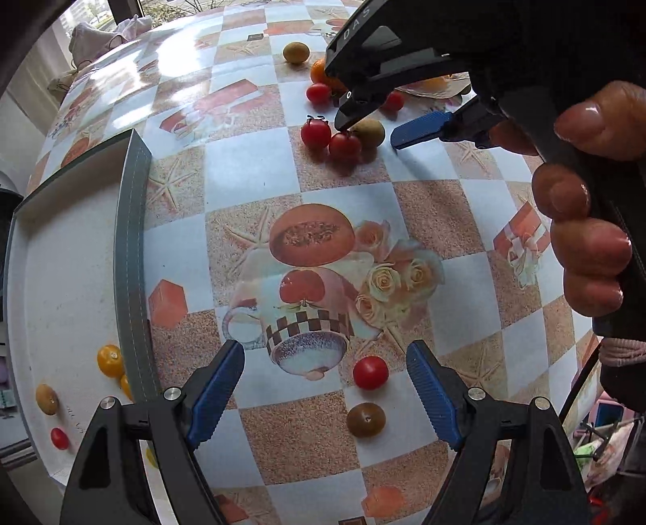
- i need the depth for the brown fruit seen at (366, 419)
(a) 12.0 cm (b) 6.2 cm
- (a)
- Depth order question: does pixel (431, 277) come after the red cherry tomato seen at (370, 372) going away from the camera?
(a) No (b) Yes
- (b)
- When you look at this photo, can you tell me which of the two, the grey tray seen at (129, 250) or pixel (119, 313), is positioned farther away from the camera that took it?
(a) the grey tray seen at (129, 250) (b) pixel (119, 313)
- (a)
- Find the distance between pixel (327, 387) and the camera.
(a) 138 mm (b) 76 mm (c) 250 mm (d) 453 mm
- (a)
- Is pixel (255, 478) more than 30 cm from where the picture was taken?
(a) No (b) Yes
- (a)
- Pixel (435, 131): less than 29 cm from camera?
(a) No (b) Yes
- (b)
